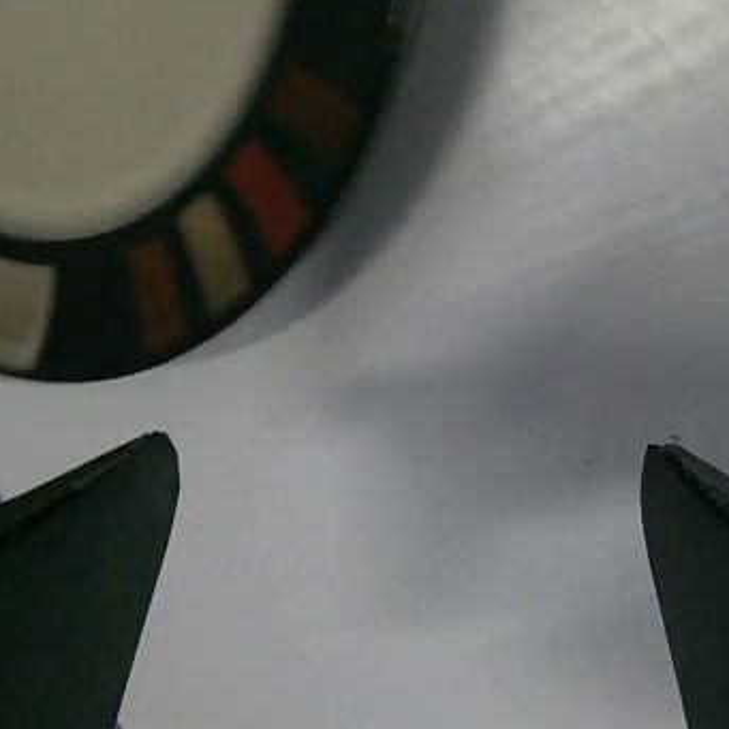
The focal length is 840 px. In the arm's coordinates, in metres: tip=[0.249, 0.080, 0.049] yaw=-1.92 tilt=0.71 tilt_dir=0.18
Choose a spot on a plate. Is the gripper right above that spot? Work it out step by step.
Plate: pixel (73, 75)
Spot straight below the gripper: (477, 401)
Gap right in the picture: about -0.097 m
Gap up in the picture: about 0.067 m
Picture right, in the arm's axes = (cos(yaw), sin(yaw)) = (cos(-1.92), sin(-1.92)) = (-0.342, -0.940)
Picture up, in the arm's axes = (-sin(yaw), cos(yaw)) = (0.940, -0.342)
Move = gap right * picture right + gap up * picture up = -0.097 * (-0.342, -0.940) + 0.067 * (0.940, -0.342) = (0.096, 0.068) m
Target = tip + move = (0.249, 0.080) + (0.096, 0.068) = (0.345, 0.148) m
Distance to move = sqrt(0.096^2 + 0.068^2) = 0.118 m
Lined up (within 0.02 m)? 0.118 >= 0.02, so no
